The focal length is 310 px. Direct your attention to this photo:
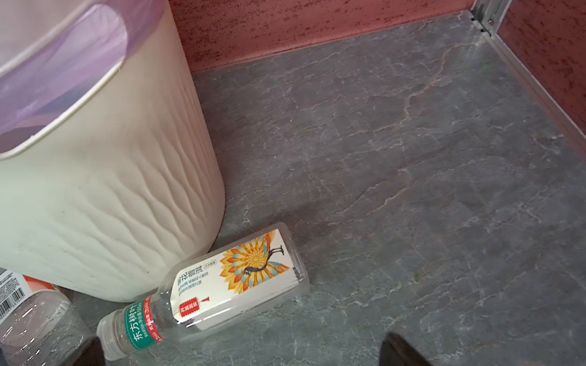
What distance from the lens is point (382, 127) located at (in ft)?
1.403

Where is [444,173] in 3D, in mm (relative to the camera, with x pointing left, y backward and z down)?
(-167, -389, -11)

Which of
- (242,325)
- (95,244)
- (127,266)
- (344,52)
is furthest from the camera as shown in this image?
(344,52)

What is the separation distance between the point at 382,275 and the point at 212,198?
7.38 inches

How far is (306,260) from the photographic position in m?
0.344

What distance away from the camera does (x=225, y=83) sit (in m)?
0.494

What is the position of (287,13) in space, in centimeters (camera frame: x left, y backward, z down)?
(1.2, -49.5, -25.3)

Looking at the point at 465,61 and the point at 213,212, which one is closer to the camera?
the point at 213,212

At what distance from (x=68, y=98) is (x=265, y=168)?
285mm

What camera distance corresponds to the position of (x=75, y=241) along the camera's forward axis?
0.612ft

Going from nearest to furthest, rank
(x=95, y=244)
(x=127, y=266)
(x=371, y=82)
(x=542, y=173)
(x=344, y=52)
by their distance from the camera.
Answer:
(x=95, y=244) → (x=127, y=266) → (x=542, y=173) → (x=371, y=82) → (x=344, y=52)

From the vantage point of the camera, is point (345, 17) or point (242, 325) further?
point (345, 17)

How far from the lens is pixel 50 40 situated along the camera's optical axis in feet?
0.362

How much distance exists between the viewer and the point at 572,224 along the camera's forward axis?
354mm

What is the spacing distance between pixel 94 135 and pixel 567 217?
1.402 ft

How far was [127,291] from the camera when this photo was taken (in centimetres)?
28.5

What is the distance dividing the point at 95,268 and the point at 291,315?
7.43 inches

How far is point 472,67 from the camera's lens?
468 millimetres

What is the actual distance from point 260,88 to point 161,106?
30.5 centimetres

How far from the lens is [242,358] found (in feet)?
0.973

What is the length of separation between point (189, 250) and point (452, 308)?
25.3 centimetres

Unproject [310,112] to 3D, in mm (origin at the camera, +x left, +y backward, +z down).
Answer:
(-21, -448, -93)

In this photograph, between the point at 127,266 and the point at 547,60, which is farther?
the point at 547,60
